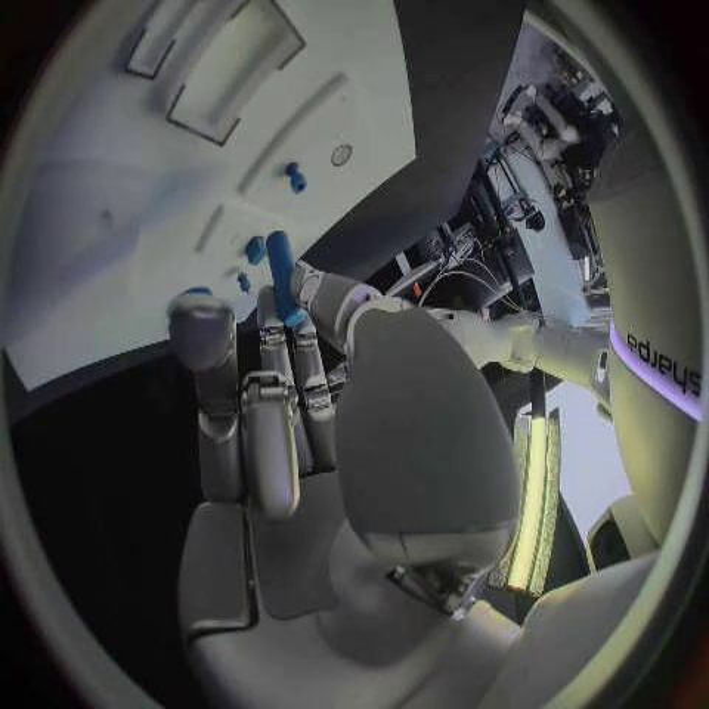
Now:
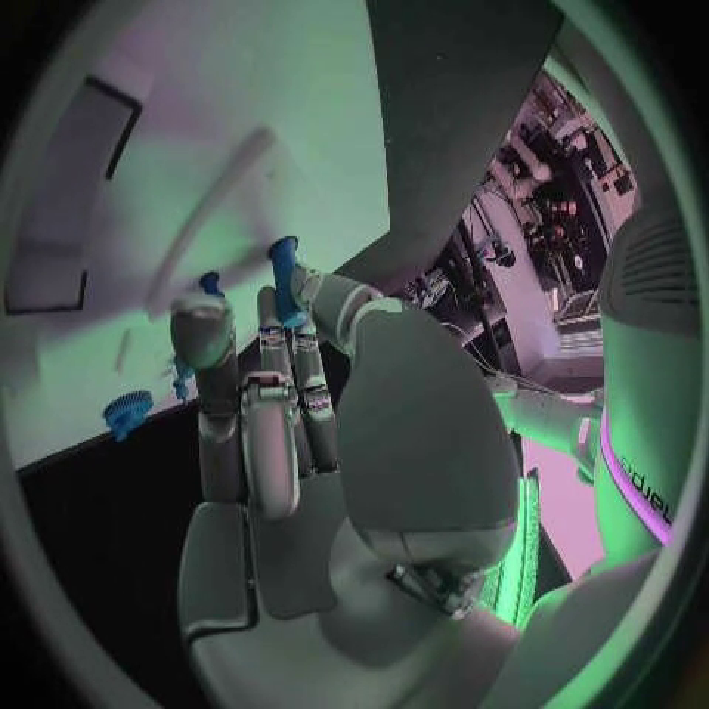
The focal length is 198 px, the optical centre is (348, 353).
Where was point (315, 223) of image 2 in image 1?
[364, 140]
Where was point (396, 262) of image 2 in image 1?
[423, 196]
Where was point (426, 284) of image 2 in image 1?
[453, 240]
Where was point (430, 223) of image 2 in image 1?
[451, 159]
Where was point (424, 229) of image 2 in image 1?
[446, 164]
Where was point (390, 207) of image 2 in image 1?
[416, 137]
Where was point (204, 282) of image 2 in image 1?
[291, 167]
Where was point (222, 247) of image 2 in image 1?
[307, 142]
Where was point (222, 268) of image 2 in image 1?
[303, 160]
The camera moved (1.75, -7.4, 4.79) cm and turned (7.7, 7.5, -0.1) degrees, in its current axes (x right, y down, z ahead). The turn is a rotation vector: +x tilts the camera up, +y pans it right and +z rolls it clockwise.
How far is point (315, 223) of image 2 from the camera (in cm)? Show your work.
In image 1: (364, 140)
Lens distortion: too large to triangulate
Estimated depth ≈ 12.7 cm
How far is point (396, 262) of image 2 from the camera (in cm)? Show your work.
In image 1: (423, 196)
Lens distortion: too large to triangulate
Estimated depth ≈ 33.3 cm
